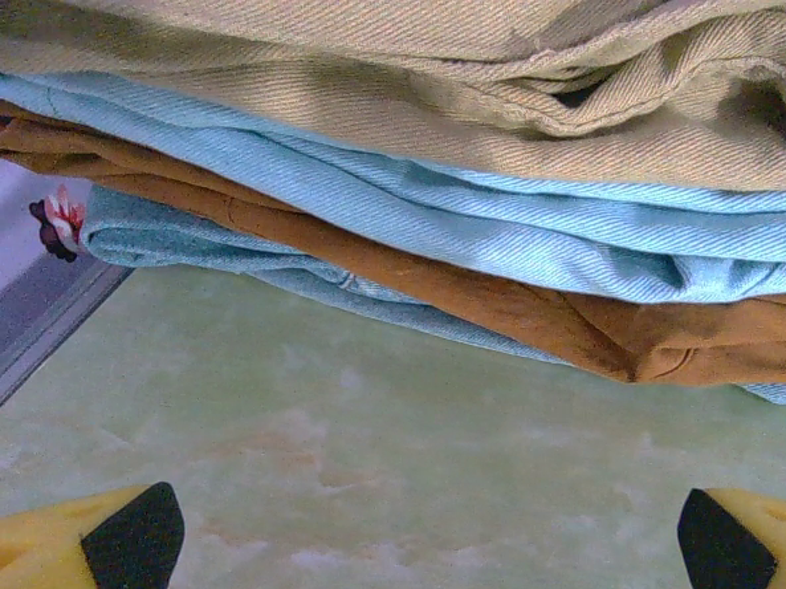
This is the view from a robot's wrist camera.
The TCP must translate sideways to align with the brown garment at <636, 338>, by 7.3 centimetres to the right.
To bring the jaws onto the trousers at <438, 80> vertically in the wrist view, the gripper should travel 6.0 centimetres up.
The fingertips would draw even with the brown garment at <636, 338> after a forward move of 9.0 centimetres.
Measured sideways from the fingers, the position of the trousers at <438, 80> is 0.1 centimetres to the right.
